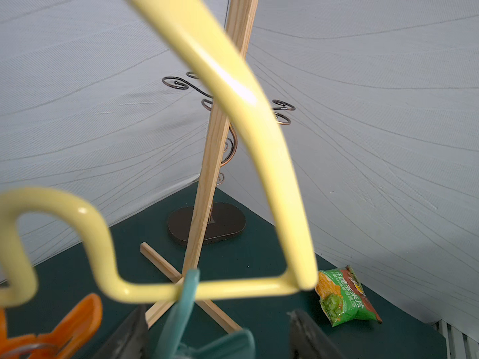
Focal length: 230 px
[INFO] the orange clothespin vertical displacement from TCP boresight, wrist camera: down by 2.0 cm
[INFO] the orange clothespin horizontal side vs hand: left
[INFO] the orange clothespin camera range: 10.6 cm
